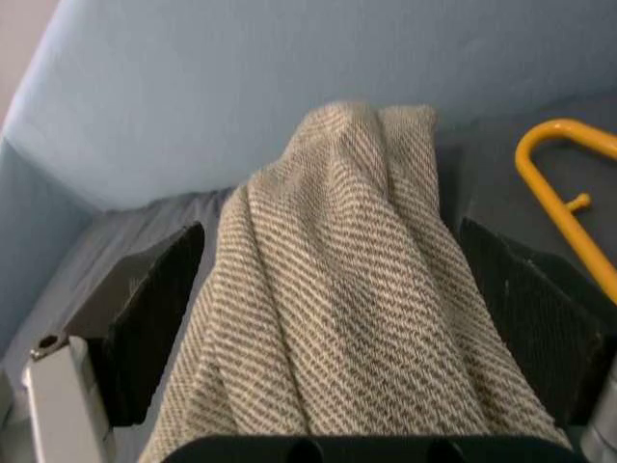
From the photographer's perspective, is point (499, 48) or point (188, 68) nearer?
point (499, 48)

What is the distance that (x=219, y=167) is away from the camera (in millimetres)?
650

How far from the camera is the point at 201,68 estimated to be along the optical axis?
49.1 centimetres

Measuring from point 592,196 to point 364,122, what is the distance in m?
0.171

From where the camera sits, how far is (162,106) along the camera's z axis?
1.960 feet

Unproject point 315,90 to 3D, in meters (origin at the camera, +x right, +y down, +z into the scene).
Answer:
(0.014, -0.146, 0.431)

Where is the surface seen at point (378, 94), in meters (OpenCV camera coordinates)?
(0.093, -0.132, 0.399)

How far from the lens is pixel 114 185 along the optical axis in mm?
940

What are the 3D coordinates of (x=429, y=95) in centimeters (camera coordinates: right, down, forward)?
(14.8, -12.2, 37.3)

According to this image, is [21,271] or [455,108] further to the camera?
[21,271]

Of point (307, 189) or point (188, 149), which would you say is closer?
point (307, 189)

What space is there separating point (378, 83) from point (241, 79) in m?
0.208

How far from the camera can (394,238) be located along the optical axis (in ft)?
0.573

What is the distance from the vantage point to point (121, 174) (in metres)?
0.869

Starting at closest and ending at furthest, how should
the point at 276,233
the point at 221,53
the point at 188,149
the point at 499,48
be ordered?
the point at 276,233, the point at 499,48, the point at 221,53, the point at 188,149

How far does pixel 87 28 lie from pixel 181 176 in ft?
0.891

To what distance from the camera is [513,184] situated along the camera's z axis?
265 mm

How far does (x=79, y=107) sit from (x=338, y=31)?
0.675 metres

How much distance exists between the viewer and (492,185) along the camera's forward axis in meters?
0.279

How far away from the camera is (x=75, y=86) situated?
676 millimetres

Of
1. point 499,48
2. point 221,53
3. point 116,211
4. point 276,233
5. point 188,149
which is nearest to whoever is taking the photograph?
point 276,233

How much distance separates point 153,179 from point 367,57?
2.110ft

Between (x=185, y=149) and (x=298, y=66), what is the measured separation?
346mm
